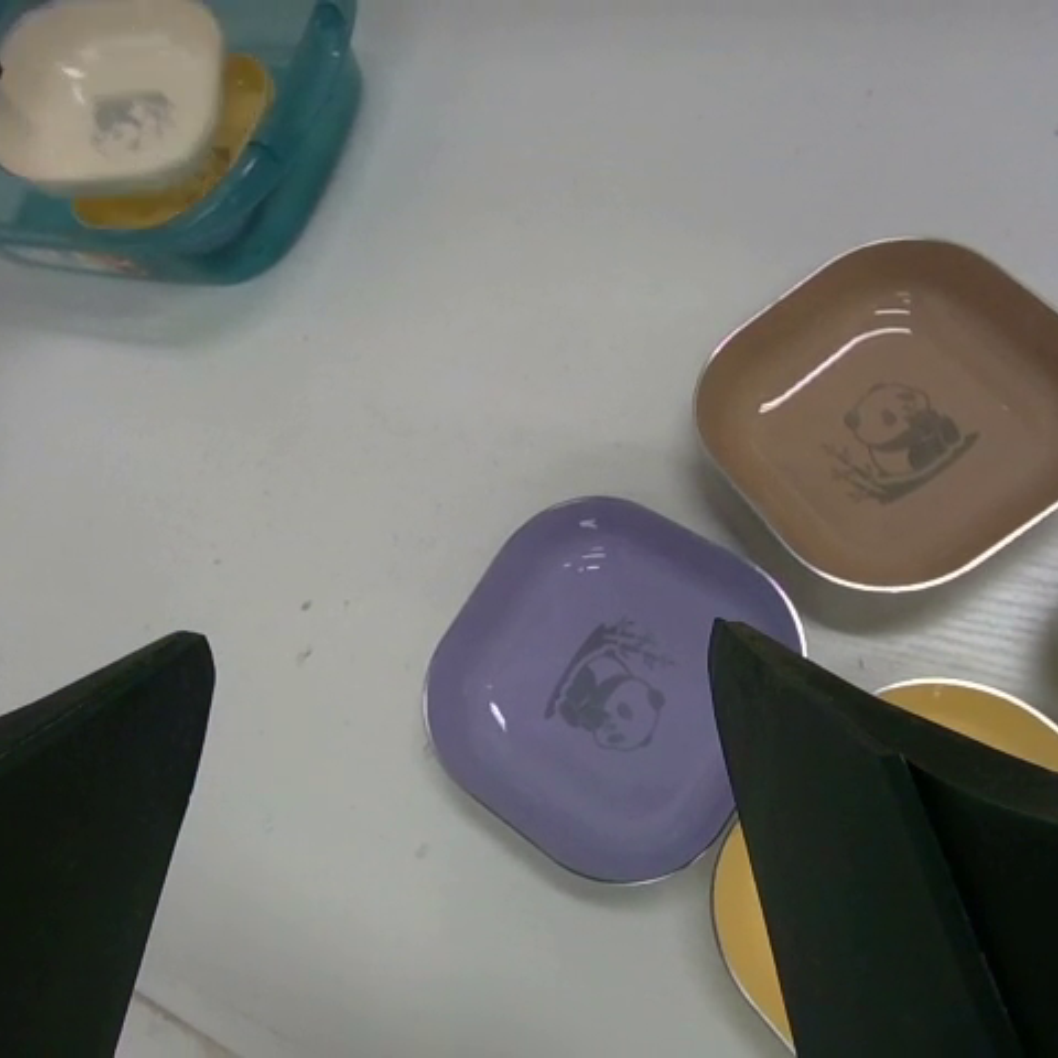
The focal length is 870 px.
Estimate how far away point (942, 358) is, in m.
0.382
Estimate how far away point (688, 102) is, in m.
0.490
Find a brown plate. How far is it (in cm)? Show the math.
Position in the image: (909, 408)
Endpoints: (764, 517), (1049, 307)
Apparent size = sqrt((1049 - 764)**2 + (517 - 307)**2) = 354 px
Real size ~ 14.0 cm
Distance = focal length * real size / apparent size = 870 * 14.0 / 354 = 34.4 cm
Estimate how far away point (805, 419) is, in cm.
39.6
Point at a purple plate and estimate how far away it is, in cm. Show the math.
Position in the image: (569, 717)
Endpoints: (529, 841), (684, 530)
Apparent size = sqrt((684 - 529)**2 + (841 - 530)**2) = 347 px
Real size ~ 14.6 cm
Distance = focal length * real size / apparent size = 870 * 14.6 / 347 = 36.6 cm
